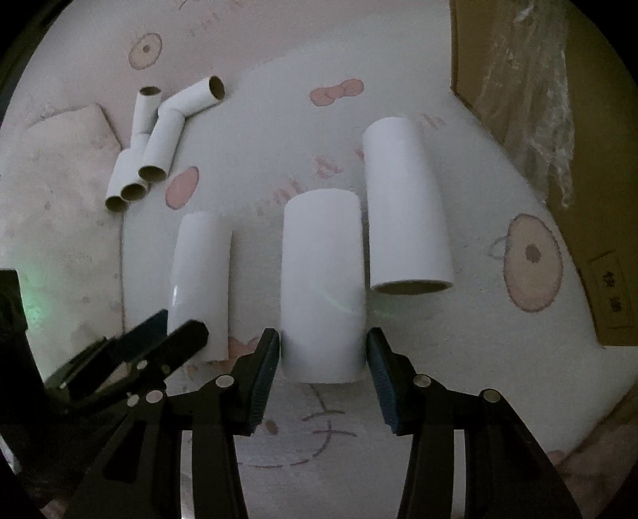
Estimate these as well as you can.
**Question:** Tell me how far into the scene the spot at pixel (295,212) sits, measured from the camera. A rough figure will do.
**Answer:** approx. 13 cm

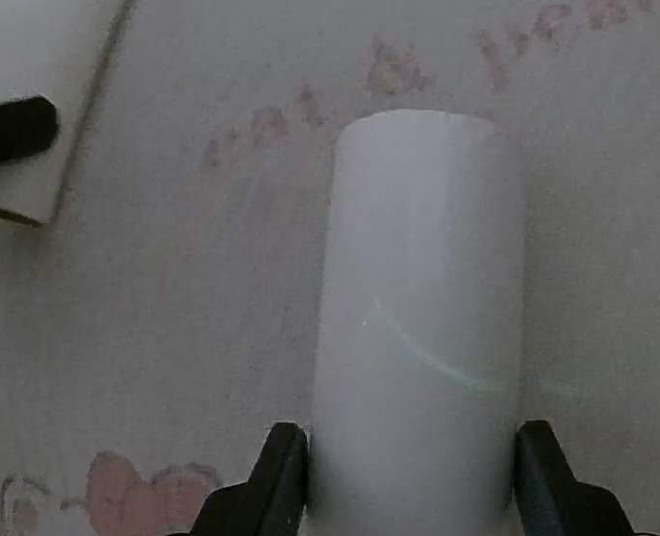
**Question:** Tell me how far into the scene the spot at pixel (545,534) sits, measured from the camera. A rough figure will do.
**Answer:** approx. 9 cm

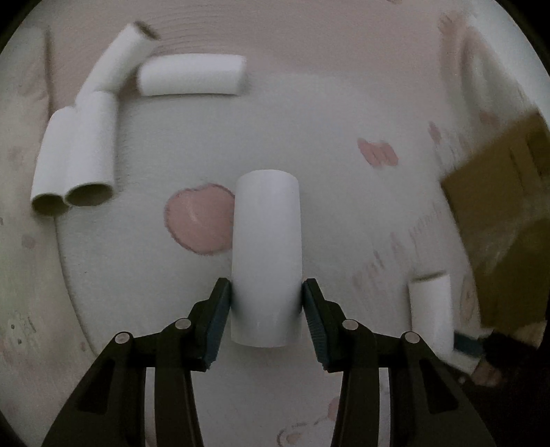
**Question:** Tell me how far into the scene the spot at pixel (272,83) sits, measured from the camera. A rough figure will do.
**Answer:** approx. 22 cm

